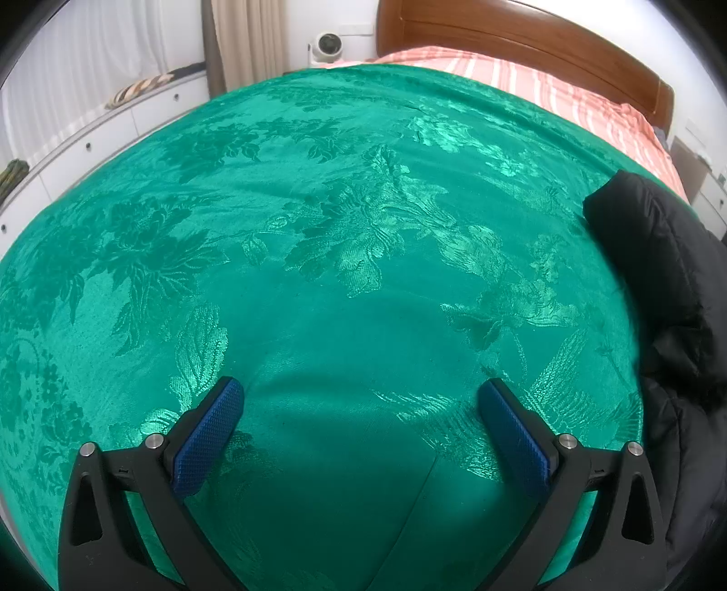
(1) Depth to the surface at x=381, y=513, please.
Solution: 7.8 cm
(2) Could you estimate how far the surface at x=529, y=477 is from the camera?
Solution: 6.3 cm
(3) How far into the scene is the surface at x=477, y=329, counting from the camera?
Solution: 12.2 cm
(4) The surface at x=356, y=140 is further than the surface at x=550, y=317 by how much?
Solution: 11.3 cm
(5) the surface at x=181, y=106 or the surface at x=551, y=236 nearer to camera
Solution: The surface at x=551, y=236
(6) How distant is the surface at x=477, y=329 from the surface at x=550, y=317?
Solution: 4.7 cm
